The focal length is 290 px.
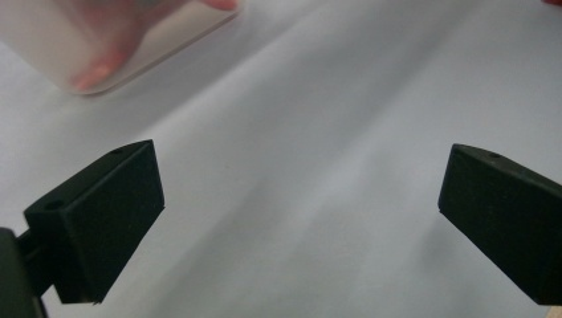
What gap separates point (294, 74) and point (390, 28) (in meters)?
0.073

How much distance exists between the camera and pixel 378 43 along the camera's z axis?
179mm

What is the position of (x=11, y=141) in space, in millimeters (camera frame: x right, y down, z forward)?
(-147, -10, 156)

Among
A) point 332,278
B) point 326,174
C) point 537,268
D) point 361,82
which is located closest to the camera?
point 537,268

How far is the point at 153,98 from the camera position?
6.51 inches

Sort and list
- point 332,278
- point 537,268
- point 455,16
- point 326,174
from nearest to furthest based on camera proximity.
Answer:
point 537,268 → point 332,278 → point 326,174 → point 455,16

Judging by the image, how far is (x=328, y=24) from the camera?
0.189 m

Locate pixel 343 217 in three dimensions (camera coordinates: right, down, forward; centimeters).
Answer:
(2.8, 2.6, 12.8)

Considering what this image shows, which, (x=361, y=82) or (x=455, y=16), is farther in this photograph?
(x=455, y=16)

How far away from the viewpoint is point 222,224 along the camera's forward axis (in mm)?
129

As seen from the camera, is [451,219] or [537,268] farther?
[451,219]

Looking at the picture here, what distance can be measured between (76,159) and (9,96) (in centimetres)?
7.2

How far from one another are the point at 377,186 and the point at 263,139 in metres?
0.060

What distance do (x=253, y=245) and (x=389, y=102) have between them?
0.103 meters

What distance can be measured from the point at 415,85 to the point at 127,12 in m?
0.156

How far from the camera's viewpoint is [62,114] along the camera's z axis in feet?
0.534

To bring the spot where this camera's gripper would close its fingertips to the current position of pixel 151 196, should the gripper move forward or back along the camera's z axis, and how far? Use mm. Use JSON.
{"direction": "back", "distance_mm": 34}

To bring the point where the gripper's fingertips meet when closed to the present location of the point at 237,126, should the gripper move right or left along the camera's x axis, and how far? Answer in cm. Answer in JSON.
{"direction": "left", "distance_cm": 3.3}

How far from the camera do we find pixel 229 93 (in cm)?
16.5

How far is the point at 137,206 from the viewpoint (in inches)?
2.85

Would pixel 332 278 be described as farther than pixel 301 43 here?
No

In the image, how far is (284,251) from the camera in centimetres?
12.2

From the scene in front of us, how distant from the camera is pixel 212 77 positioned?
0.171 metres

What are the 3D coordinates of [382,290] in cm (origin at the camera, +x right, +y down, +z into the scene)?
(4.0, 5.2, 11.3)

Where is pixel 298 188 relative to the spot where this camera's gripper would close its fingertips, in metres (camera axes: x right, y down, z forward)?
(-0.002, 0.012, 0.024)

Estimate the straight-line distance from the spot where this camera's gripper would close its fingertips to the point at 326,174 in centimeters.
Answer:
3.0

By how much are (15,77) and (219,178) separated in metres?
0.153
